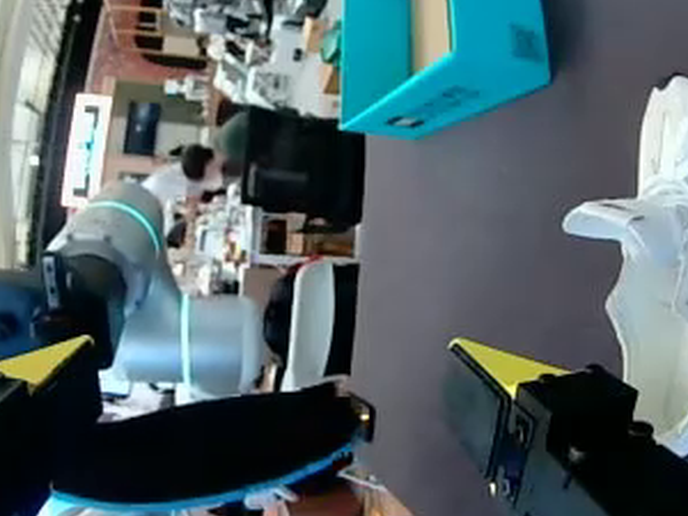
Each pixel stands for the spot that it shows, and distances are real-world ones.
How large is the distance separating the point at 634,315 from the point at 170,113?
23.352 feet

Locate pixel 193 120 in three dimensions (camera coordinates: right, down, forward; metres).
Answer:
(-2.195, -1.999, 6.634)

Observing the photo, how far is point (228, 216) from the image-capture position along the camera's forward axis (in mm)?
2952

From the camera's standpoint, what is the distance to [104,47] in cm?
607.7

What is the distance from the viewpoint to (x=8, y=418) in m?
0.063

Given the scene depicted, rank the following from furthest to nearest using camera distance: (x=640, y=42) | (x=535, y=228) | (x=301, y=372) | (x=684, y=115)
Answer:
(x=301, y=372), (x=535, y=228), (x=640, y=42), (x=684, y=115)

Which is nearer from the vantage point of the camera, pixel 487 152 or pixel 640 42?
pixel 640 42

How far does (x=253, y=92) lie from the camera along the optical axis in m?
4.806

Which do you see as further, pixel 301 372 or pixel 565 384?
pixel 301 372

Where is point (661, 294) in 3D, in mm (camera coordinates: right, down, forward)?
(229, 37, 294)

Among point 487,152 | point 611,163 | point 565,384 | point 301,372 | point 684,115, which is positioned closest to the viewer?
point 565,384

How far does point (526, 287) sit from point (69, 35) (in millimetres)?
7556

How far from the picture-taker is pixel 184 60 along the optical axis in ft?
21.462

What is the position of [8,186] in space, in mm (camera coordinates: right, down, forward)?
(-4632, -827, 5484)

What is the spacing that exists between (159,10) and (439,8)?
21.932 feet

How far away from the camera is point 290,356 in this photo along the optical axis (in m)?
1.465

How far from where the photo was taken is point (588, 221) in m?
0.268

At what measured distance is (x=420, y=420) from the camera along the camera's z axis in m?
0.761

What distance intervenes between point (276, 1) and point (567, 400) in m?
5.100

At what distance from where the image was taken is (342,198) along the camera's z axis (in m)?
2.197

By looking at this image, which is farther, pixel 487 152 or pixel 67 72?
pixel 67 72

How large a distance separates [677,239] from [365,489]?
278.3cm

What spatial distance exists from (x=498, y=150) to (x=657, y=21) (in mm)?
286
